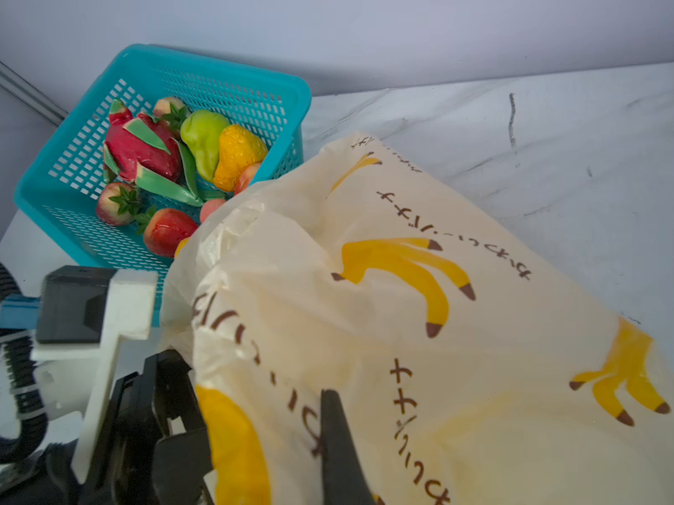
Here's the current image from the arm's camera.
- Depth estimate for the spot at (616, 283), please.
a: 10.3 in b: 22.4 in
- a
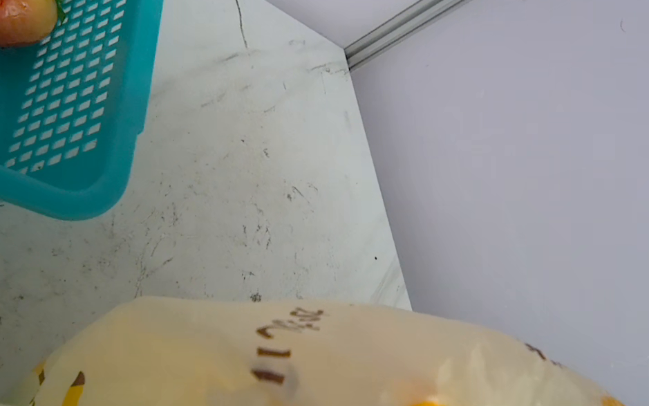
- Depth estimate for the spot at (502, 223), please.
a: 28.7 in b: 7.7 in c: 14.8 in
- a
